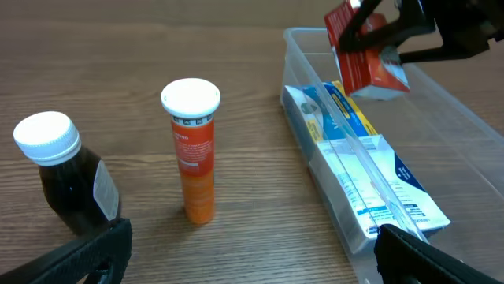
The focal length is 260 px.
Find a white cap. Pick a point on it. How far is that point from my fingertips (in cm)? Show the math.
Where the fingertips would meet: at (250, 233), depth ≈ 9.5 cm
White cap: at (46, 133), depth ≈ 14.9 cm
Ahead = object depth - fingertip depth = 14.9 - 9.5 = 5.4 cm
Right of the fingertips ≈ -12.1 cm
Down from the fingertips ≈ -3.9 cm
Total distance = √(ahead² + right² + down²) = √(5.4² + (-12.1)² + (-3.9)²) = 13.8 cm
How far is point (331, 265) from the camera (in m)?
0.22
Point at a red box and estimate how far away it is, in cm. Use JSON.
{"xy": [373, 76], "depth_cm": 22.5}
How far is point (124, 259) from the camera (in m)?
0.09
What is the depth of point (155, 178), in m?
0.27
